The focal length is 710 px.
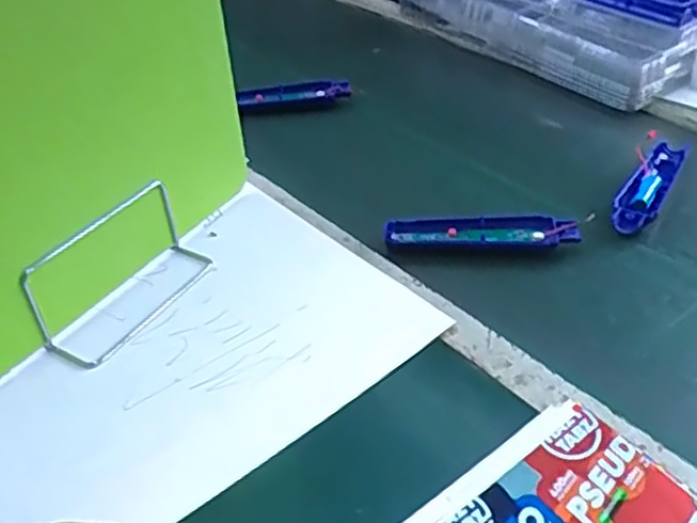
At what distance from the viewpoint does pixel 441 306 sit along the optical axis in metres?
0.58

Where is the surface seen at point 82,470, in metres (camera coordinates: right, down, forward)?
(-0.188, 0.148, 0.507)

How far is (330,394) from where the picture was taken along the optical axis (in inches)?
21.27

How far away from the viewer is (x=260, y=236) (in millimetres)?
676

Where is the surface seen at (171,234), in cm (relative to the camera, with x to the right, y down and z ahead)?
(-16.8, -2.6, 68.0)

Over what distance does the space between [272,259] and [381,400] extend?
7.63 inches

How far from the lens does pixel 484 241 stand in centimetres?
64.1

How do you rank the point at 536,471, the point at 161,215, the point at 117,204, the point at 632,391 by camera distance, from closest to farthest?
1. the point at 536,471
2. the point at 632,391
3. the point at 117,204
4. the point at 161,215

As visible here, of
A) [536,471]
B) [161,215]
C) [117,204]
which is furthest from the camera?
[161,215]

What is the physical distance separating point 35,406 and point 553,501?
1.223 ft

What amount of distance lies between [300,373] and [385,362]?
66 mm

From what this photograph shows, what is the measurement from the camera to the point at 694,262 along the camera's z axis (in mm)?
621

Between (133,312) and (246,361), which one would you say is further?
(133,312)

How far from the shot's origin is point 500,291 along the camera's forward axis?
62.3 cm

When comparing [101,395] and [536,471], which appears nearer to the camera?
[536,471]

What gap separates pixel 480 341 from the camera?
0.55 m

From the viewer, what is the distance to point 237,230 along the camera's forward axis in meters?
0.69

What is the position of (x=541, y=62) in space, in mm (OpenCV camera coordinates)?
(243, -250, 895)

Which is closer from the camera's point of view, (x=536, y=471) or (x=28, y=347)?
(x=536, y=471)

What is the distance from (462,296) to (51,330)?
0.34 m

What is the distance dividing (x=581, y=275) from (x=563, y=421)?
7.21 inches

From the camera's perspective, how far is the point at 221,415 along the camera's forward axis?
528mm

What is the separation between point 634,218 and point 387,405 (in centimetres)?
30.5
